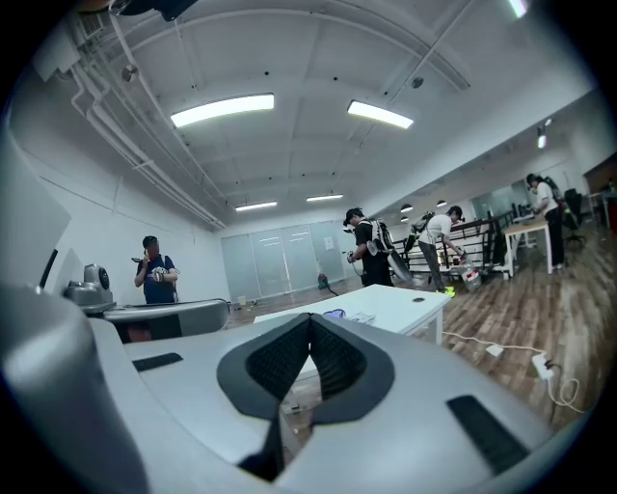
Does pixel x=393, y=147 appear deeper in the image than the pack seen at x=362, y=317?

yep

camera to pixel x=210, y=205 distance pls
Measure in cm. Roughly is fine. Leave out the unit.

415

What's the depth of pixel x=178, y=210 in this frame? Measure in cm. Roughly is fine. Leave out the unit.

287

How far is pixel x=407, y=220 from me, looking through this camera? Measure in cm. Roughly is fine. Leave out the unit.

558

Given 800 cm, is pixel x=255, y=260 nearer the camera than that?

yep

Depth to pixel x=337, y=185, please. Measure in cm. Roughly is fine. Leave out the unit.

533

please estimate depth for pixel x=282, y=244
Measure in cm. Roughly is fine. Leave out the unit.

522

